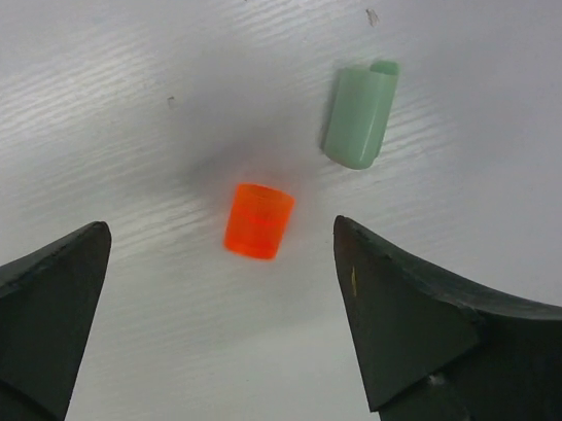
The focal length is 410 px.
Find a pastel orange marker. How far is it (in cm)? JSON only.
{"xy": [260, 210], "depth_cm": 18.1}
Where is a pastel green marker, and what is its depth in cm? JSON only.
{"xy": [352, 142], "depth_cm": 16.6}
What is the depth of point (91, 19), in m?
0.168
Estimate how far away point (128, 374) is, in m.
0.221
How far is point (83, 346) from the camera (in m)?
0.125
